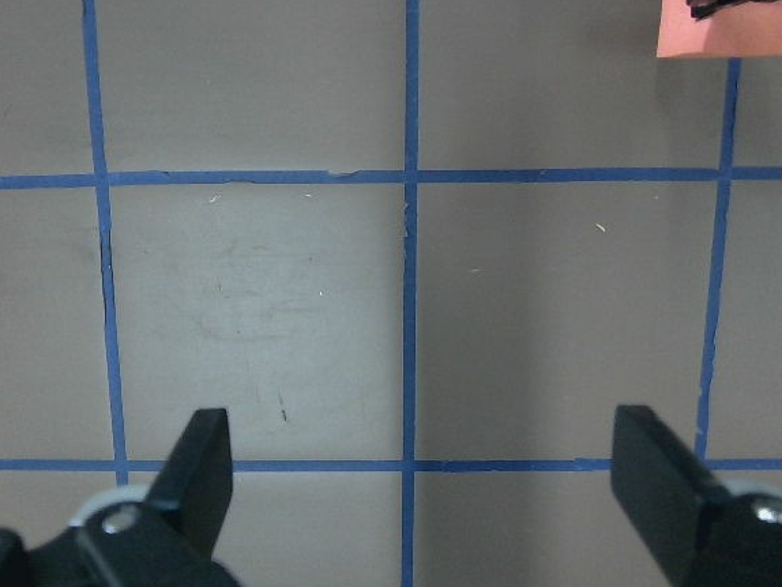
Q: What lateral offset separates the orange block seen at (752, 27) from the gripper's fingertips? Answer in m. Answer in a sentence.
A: The side offset from the fingertips to the orange block seen at (752, 27) works out to 0.216 meters right.
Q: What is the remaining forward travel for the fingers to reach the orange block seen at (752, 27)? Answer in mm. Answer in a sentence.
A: Ignoring sideways offset, the orange block seen at (752, 27) is ahead of the fingertips along the gripper's axis by 272 millimeters.
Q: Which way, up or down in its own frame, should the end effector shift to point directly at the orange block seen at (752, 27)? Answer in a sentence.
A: In gripper coordinates, pointing straight at the orange block seen at (752, 27) requires the gripper to move up.
